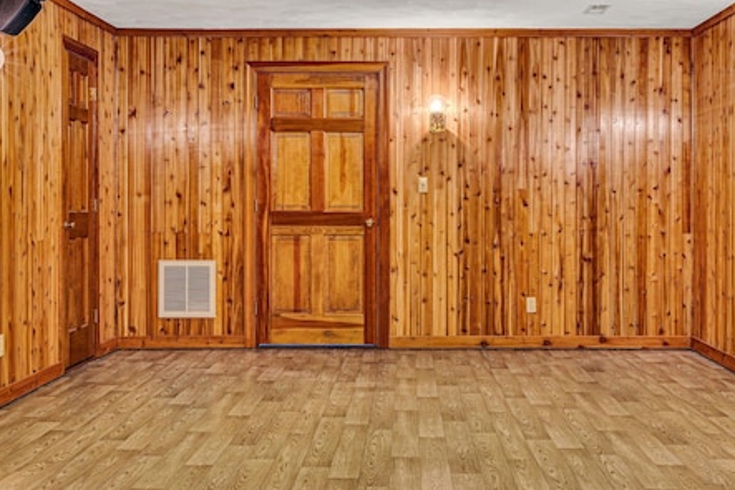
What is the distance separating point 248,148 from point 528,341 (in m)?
2.85

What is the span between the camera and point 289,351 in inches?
268

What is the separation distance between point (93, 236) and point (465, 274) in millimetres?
3028

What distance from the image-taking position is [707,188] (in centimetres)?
649

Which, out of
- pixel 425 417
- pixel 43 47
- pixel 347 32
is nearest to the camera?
pixel 425 417

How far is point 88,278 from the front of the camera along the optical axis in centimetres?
658

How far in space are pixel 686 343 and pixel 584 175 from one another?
5.39ft

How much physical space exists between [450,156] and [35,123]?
3.20 metres

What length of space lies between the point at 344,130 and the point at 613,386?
3.02 m

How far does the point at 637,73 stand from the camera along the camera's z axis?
6815mm

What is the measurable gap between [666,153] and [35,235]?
4.95 metres

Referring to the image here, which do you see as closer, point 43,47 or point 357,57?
point 43,47

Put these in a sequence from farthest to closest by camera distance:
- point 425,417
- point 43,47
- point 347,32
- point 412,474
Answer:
point 347,32 > point 43,47 > point 425,417 > point 412,474

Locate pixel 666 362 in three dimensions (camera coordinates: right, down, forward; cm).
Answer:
(230, 91, 625)

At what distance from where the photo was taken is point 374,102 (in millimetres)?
6908

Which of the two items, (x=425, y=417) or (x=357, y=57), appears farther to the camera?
(x=357, y=57)

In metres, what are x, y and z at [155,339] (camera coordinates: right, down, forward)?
(-1.78, 0.79, 6.99)

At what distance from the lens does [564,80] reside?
6832mm

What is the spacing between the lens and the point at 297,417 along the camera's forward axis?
471 cm

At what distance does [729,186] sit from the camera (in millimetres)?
6052

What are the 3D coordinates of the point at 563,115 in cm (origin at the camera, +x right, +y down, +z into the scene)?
(165, -109, 684)

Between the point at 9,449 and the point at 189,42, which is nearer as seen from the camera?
the point at 9,449

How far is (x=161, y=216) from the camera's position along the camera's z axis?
6.99 meters
